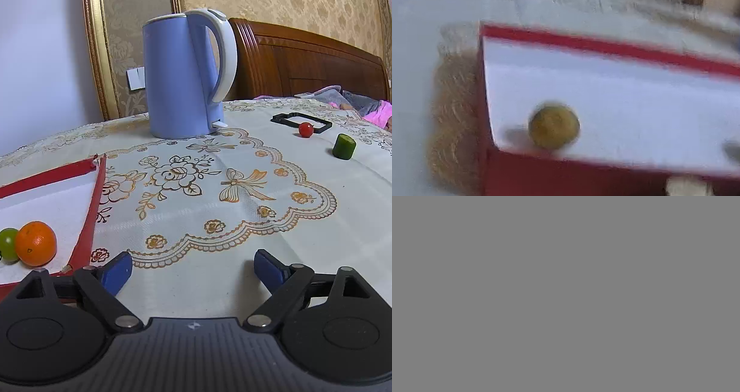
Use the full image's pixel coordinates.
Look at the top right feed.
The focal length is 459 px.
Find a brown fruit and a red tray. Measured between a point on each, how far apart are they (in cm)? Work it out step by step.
Brown fruit: pixel (554, 125), depth ≈ 26.9 cm
Red tray: pixel (585, 180), depth ≈ 22.3 cm
Gap in the image plane ≈ 3.0 cm
Depth gap = 26.9 - 22.3 = 4.6 cm
Total distance = sqrt(gap in the image plane^2 + depth gap^2) = sqrt(3.0^2 + 4.6^2) = 5.5 cm
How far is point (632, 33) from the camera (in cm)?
55.9
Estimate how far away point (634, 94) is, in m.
0.377
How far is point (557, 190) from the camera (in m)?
0.225
